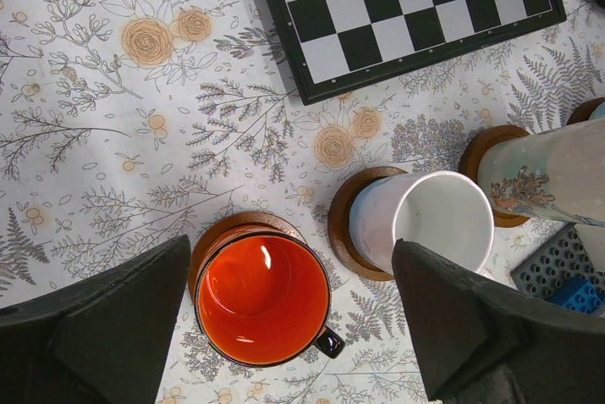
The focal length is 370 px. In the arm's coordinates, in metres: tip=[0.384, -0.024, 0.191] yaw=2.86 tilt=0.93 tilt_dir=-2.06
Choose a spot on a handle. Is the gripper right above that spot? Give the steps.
Handle: pixel (329, 344)
Spot straight below the gripper: (259, 237)
Offset right in the picture ≈ 0.054 m
Offset up in the picture ≈ -0.078 m
Picture right, in the arm's axes = (cos(yaw), sin(yaw)) = (cos(2.86), sin(2.86)) = (-0.961, 0.278)
Picture up, in the arm's axes = (-sin(yaw), cos(yaw)) = (-0.278, -0.961)
Move = offset right × picture right + offset up × picture up = 0.054 × (-0.961, 0.278) + (-0.078) × (-0.278, -0.961) = (-0.030, 0.090) m
Goal = tip + move = (0.384, -0.024) + (-0.030, 0.090) = (0.354, 0.066) m
Length of the move = √((-0.030)² + 0.090²) = 0.095 m
Lined up (within 0.02 m)? 0.095 ≥ 0.02, so no
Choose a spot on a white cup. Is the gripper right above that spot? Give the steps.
White cup: pixel (424, 208)
Spot straight below the gripper: (259, 237)
Offset right in the picture ≈ 0.168 m
Offset up in the picture ≈ 0.020 m
Picture right, in the arm's axes = (cos(yaw), sin(yaw)) = (cos(2.86), sin(2.86)) = (-0.961, 0.278)
Picture up, in the arm's axes = (-sin(yaw), cos(yaw)) = (-0.278, -0.961)
Move = offset right × picture right + offset up × picture up = 0.168 × (-0.961, 0.278) + 0.020 × (-0.278, -0.961) = (-0.167, 0.027) m
Goal = tip + move = (0.384, -0.024) + (-0.167, 0.027) = (0.217, 0.003) m
Length of the move = √((-0.167)² + 0.027²) = 0.169 m
Lined up (within 0.02 m)? 0.169 ≥ 0.02, so no
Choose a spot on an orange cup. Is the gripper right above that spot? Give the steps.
Orange cup: pixel (262, 293)
Spot straight below the gripper: (259, 237)
Offset right in the picture ≈ 0.017 m
Offset up in the picture ≈ -0.053 m
Picture right, in the arm's axes = (cos(yaw), sin(yaw)) = (cos(2.86), sin(2.86)) = (-0.961, 0.278)
Picture up, in the arm's axes = (-sin(yaw), cos(yaw)) = (-0.278, -0.961)
Move = offset right × picture right + offset up × picture up = 0.017 × (-0.961, 0.278) + (-0.053) × (-0.278, -0.961) = (-0.002, 0.056) m
Goal = tip + move = (0.384, -0.024) + (-0.002, 0.056) = (0.382, 0.032) m
Length of the move = √((-0.002)² + 0.056²) = 0.056 m
Lined up (within 0.02 m)? 0.056 ≥ 0.02, so no
